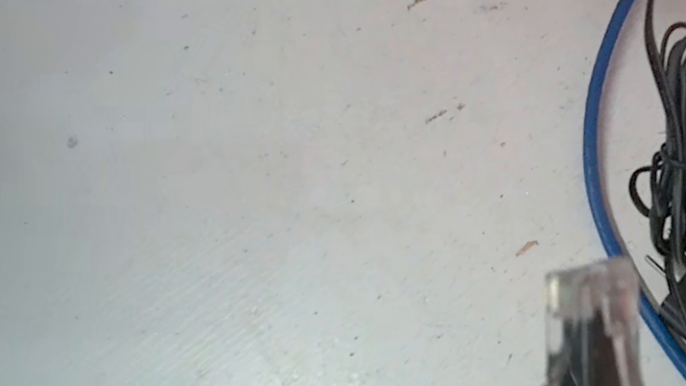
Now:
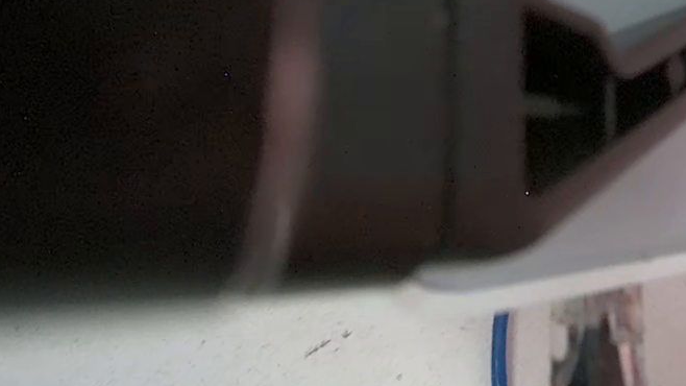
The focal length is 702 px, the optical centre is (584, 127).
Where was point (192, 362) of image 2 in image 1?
[339, 120]
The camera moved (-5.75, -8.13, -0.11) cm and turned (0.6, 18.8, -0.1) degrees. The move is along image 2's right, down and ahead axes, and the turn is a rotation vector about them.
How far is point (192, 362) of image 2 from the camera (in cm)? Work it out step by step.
Same point in image 1: (339, 120)
Lens distortion: small, but non-square pixels can throw off triangulation
Estimated depth ≈ 25.9 cm
